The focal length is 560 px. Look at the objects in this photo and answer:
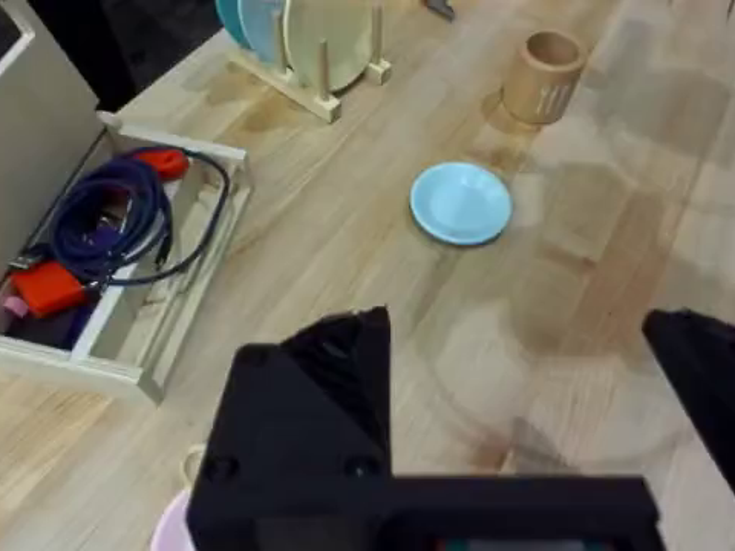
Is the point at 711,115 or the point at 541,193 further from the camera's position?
the point at 711,115

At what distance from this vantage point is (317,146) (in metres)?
0.47

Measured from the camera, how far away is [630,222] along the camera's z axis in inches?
17.34

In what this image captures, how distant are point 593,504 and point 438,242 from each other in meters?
0.34

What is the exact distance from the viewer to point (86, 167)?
1.311 feet

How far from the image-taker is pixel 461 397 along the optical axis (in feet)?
1.19

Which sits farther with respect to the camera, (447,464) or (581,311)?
(581,311)

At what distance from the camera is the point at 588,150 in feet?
1.57

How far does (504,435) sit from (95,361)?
24.8 centimetres

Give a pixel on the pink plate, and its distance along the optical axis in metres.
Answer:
(170,524), 0.309 metres

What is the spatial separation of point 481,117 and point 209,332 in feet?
0.98

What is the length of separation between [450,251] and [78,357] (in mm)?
255

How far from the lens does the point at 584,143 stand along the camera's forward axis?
48.5 centimetres

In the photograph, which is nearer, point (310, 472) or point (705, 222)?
point (310, 472)

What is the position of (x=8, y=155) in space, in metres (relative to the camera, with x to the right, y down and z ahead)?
(-0.212, -0.071, 0.341)

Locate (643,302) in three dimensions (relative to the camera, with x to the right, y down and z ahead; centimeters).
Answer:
(20.4, 2.0, 40.3)

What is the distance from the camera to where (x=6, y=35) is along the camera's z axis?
1789 mm

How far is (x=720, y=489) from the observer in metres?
0.34
